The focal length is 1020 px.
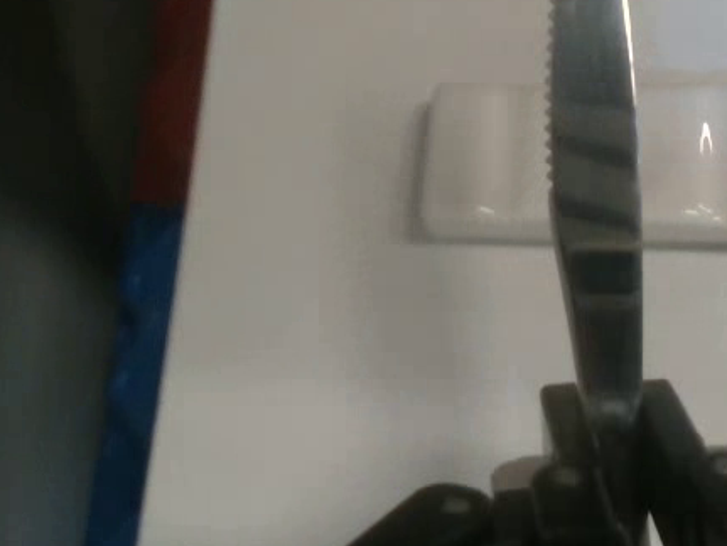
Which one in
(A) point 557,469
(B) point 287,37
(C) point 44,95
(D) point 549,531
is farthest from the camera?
(C) point 44,95

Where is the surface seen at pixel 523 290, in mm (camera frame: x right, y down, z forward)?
(46, 5, 288)

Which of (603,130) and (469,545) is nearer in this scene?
(469,545)

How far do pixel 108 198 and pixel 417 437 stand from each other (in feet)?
1.102

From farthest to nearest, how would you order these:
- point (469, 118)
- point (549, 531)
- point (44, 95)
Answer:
point (44, 95) → point (469, 118) → point (549, 531)

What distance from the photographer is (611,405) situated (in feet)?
0.554

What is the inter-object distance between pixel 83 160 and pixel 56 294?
0.072 m

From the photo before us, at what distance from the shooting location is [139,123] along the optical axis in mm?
571

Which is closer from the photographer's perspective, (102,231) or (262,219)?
(262,219)

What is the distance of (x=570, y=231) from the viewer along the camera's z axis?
6.44 inches

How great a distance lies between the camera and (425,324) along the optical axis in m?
0.293

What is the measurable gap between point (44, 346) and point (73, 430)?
0.175 feet

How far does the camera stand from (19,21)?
482 mm

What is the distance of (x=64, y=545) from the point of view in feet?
1.813

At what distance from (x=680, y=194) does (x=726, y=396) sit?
0.186 ft

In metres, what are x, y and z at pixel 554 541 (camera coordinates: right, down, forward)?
(0.021, 0.030, 0.114)

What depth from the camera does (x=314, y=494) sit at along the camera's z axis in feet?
0.958

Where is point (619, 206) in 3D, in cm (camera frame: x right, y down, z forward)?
(4.1, -1.1, 16.0)

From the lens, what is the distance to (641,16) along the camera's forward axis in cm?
29.4

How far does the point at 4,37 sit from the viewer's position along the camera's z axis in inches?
18.60

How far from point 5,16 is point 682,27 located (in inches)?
12.23

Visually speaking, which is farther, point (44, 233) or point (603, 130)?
point (44, 233)

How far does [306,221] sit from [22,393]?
0.264 meters
